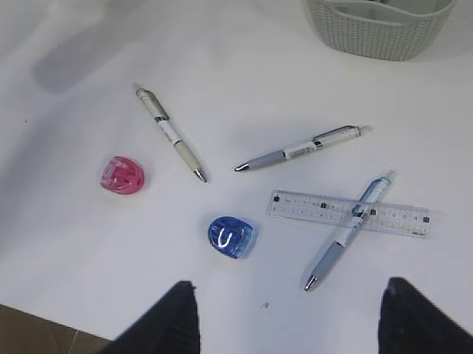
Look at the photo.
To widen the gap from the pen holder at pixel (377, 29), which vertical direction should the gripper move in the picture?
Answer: down
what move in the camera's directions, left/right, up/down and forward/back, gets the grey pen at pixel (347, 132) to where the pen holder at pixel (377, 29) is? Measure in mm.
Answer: 25 to the right / 96 up / 30 back
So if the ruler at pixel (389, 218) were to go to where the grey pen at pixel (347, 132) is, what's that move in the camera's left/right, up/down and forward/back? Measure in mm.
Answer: 38 to the left / 89 up / 29 forward
